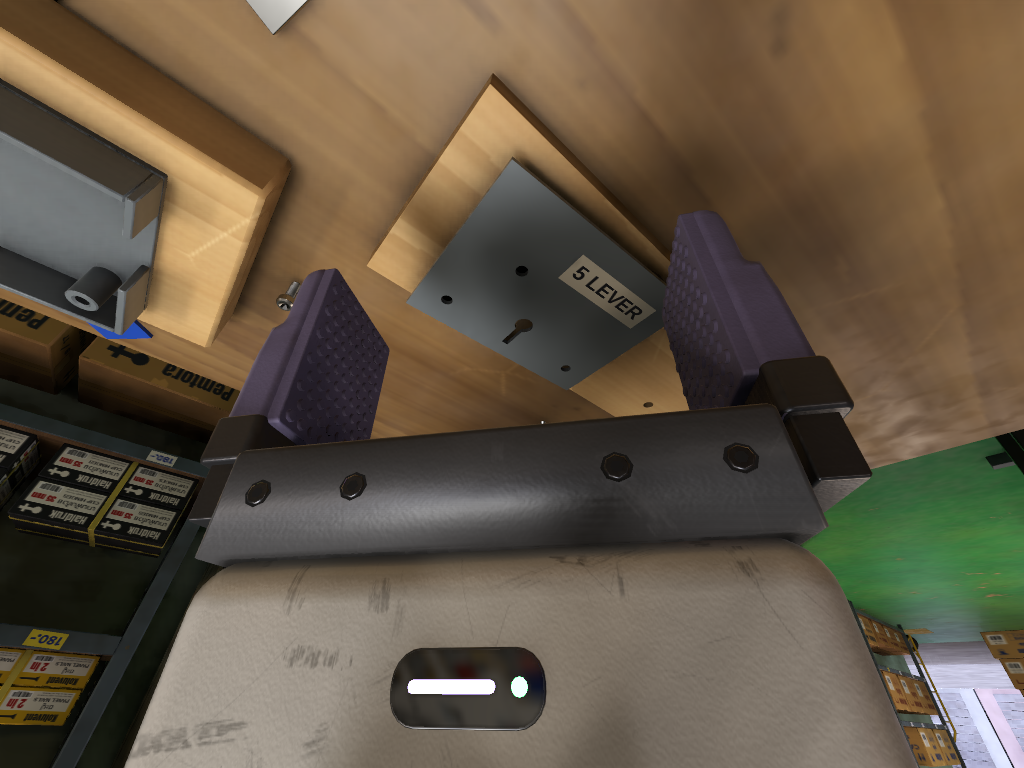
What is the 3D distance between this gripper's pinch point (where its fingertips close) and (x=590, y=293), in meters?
0.08

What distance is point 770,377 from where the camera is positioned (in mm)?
73

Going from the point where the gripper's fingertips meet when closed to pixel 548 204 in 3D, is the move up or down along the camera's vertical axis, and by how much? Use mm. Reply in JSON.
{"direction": "up", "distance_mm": 42}

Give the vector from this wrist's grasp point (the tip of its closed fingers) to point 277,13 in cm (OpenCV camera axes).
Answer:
(-7.7, -9.4, 0.7)

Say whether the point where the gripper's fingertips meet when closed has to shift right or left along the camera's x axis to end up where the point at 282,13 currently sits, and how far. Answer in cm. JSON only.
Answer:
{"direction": "left", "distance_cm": 7.5}

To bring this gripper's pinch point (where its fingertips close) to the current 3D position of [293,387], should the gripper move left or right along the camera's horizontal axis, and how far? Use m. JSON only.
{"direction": "left", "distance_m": 0.050}

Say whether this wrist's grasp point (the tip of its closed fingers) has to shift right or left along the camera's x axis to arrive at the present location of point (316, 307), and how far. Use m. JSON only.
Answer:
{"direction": "left", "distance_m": 0.052}

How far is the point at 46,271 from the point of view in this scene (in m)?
0.18

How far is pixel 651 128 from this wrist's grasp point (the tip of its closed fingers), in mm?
94

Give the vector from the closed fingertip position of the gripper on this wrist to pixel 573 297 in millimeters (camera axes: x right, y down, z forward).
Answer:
(30, -13, 70)

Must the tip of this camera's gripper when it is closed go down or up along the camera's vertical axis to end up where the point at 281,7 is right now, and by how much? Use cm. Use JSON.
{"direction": "up", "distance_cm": 9.5}

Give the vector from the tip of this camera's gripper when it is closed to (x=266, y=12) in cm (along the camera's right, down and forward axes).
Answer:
(-8.0, -9.4, 0.7)

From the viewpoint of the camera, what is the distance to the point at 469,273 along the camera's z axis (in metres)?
0.19

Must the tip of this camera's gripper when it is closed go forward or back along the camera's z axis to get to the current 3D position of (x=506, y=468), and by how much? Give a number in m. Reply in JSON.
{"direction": "back", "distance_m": 0.062}

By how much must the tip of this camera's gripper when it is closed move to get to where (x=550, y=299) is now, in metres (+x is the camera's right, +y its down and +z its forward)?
(0.019, -0.013, 0.071)

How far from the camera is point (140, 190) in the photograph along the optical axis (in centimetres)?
14.3

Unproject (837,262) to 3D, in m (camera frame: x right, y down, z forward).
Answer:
(0.159, -0.059, 0.201)
